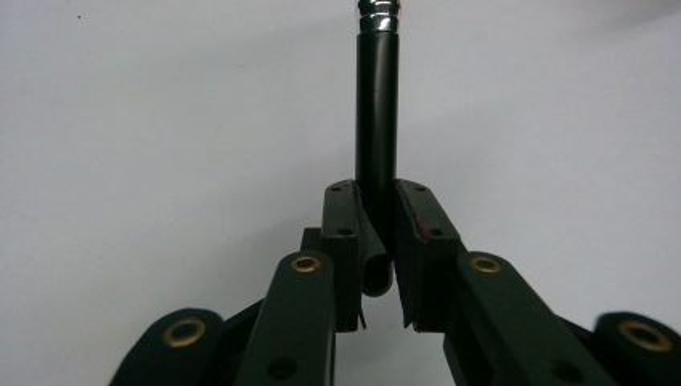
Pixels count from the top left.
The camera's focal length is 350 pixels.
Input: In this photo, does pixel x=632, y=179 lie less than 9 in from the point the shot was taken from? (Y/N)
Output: Y.
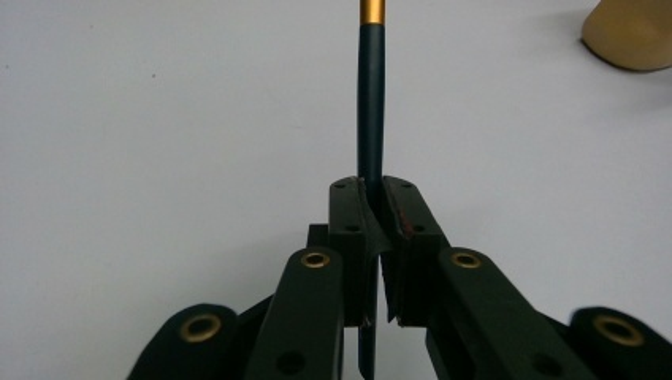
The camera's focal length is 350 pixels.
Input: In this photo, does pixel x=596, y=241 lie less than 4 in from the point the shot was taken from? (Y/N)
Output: N.
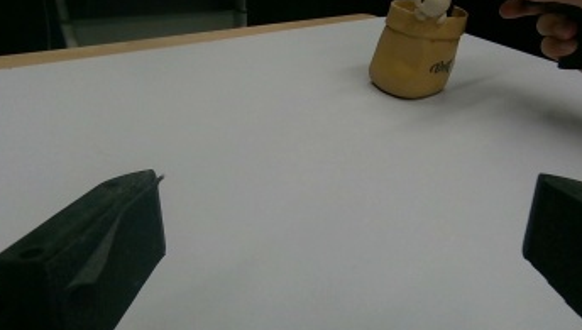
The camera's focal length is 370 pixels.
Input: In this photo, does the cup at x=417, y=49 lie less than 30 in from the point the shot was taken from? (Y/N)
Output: Y.
